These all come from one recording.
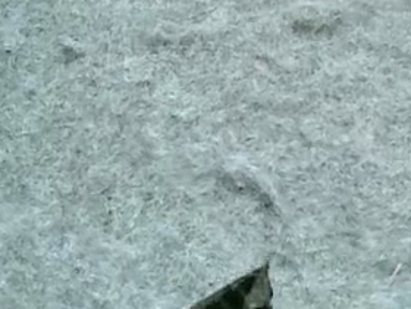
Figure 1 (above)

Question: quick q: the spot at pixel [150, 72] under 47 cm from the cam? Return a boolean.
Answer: True

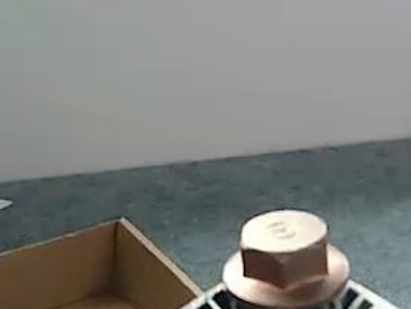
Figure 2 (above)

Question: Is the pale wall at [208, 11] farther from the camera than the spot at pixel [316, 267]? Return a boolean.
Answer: True

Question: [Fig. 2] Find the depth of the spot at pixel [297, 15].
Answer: Around 53.3 cm

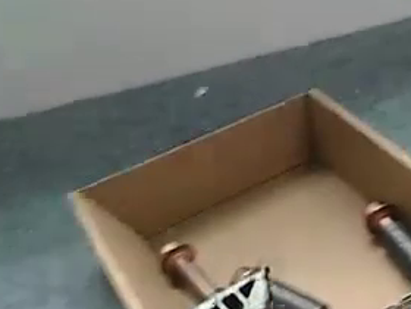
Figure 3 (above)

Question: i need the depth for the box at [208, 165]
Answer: Around 37.4 cm

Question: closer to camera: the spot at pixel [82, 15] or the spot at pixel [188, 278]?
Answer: The spot at pixel [188, 278]

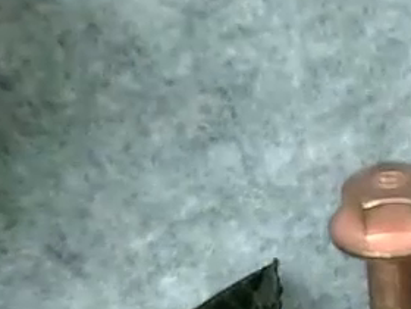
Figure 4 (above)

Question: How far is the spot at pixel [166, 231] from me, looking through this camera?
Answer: Around 12.0 cm

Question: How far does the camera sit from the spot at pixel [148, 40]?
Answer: Around 11.0 cm

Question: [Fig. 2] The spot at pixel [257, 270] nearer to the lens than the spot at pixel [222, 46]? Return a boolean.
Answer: True

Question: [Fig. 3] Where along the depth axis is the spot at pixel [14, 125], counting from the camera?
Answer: Around 50.5 cm

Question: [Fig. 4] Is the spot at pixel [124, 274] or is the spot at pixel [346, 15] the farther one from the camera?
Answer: The spot at pixel [124, 274]

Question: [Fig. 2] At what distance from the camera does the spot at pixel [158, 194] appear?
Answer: Around 51.6 cm

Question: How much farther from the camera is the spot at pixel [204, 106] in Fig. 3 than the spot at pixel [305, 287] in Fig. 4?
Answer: 36.0 cm

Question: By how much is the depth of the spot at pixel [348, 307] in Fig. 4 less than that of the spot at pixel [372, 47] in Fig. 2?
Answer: 45.3 cm

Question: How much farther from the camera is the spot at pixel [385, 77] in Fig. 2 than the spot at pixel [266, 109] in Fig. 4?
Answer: 48.3 cm

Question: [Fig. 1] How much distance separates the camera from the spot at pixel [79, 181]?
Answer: Around 18.9 cm

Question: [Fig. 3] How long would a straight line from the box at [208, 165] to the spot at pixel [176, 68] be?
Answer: Around 16.2 cm

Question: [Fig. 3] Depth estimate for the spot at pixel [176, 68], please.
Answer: Around 51.7 cm

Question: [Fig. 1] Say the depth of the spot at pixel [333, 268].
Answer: Around 16.1 cm

